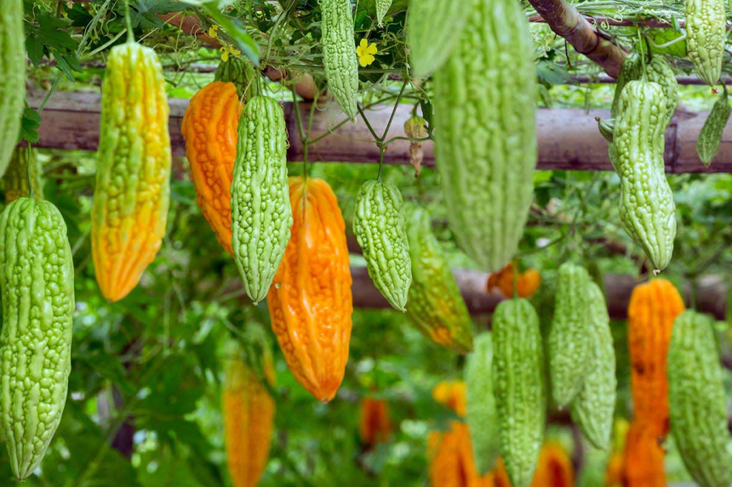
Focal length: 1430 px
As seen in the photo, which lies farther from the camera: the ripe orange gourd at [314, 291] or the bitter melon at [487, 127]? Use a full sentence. Of the ripe orange gourd at [314, 291] and the bitter melon at [487, 127], the more distant from the viewpoint is the ripe orange gourd.
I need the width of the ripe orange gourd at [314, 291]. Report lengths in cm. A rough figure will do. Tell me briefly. Edge to edge, the ripe orange gourd at [314, 291] spans 8cm.
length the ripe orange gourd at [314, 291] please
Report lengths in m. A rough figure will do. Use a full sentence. Based on the photo, the length of the ripe orange gourd at [314, 291] is estimated at 0.23m.
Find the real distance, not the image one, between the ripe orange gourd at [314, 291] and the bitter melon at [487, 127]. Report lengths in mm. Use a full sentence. The segment joining the ripe orange gourd at [314, 291] and the bitter melon at [487, 127] has a length of 524mm.
